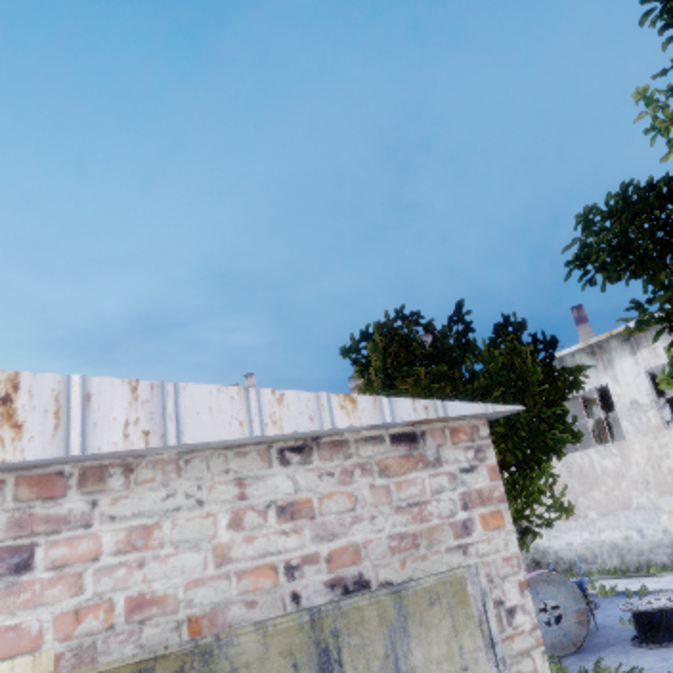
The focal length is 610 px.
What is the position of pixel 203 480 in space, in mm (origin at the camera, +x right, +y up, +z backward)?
(-827, -899, -4172)

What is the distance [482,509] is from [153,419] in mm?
2811

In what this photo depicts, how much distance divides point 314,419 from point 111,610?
158 centimetres

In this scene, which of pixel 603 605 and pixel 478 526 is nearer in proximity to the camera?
pixel 478 526

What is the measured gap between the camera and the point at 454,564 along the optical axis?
16.0 ft

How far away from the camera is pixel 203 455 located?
13.8ft

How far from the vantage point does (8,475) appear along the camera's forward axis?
145 inches

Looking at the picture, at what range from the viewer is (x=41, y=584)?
11.8 ft

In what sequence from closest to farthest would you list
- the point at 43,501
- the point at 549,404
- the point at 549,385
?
1. the point at 43,501
2. the point at 549,385
3. the point at 549,404

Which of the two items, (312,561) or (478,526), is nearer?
(312,561)

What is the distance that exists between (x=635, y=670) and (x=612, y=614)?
21.5ft

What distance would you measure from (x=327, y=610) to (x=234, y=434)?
1.19 m

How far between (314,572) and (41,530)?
1.70 m

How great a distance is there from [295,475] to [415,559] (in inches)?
44.6

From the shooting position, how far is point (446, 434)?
207 inches

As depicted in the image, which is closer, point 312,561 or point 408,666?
point 408,666

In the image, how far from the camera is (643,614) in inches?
656

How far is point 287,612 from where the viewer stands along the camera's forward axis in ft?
12.8

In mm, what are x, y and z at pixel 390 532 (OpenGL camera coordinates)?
(429, -1414, -4711)

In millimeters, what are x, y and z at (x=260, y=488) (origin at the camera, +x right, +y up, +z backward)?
(-481, -994, -4341)

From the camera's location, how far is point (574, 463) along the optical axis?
2979 cm

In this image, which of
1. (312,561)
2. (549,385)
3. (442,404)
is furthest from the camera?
(549,385)

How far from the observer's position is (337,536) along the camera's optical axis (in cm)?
450
